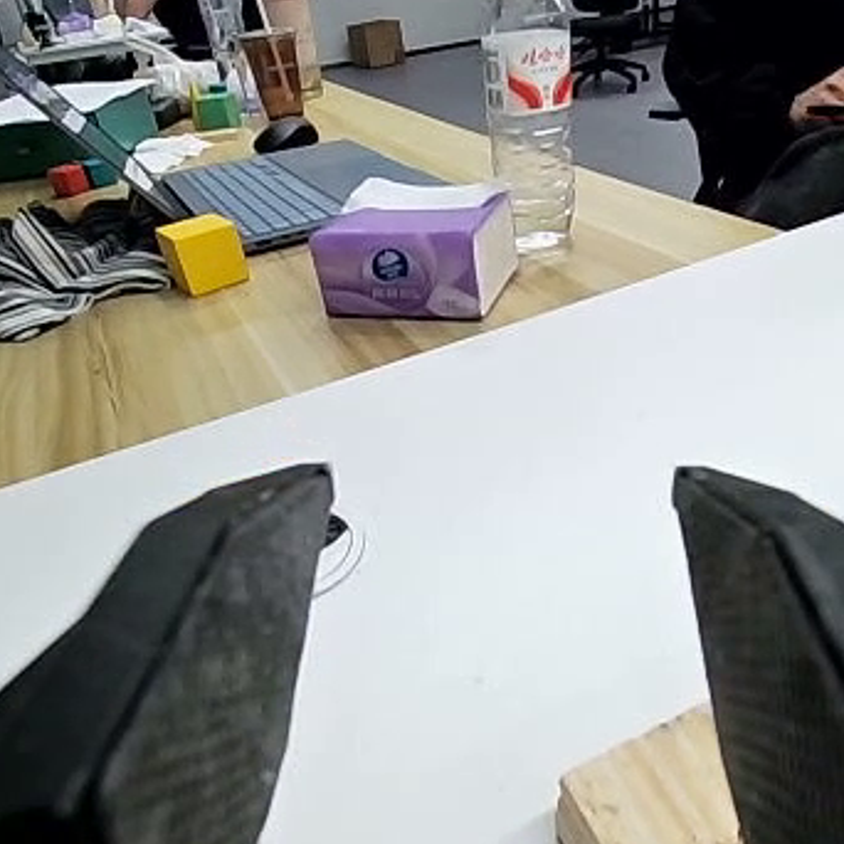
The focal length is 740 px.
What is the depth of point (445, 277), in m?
0.48
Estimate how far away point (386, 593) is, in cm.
27.8
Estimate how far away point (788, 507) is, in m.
0.08
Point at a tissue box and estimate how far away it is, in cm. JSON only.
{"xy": [428, 265], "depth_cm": 48.3}
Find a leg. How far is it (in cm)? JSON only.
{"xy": [840, 171], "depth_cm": 80.0}
